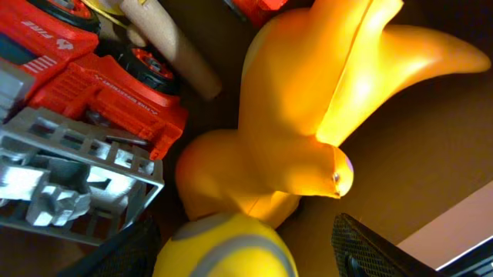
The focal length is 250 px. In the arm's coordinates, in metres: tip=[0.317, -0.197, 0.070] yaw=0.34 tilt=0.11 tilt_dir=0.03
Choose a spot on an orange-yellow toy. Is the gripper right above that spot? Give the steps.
Orange-yellow toy: at (331, 61)
Where the gripper would land: (241, 202)
Error right in the image ≈ 0.030 m
Error up in the image ≈ 0.058 m
Image right, in the arm's axes = (cos(yaw), sin(yaw)) = (cos(0.34), sin(0.34)) = (0.943, 0.333)
Image up, in the arm's axes = (-sin(yaw), cos(yaw)) = (-0.333, 0.943)
Move = error right × image right + error up × image up = 0.030 × (0.943, 0.333) + 0.058 × (-0.333, 0.943) = (0.009, 0.065) m
Goal = tip + move = (0.317, -0.197) + (0.009, 0.065) = (0.326, -0.132) m
Distance to move = √(0.009² + 0.065²) = 0.066 m
Lined up (within 0.02 m)? 0.066 ≥ 0.02, so no
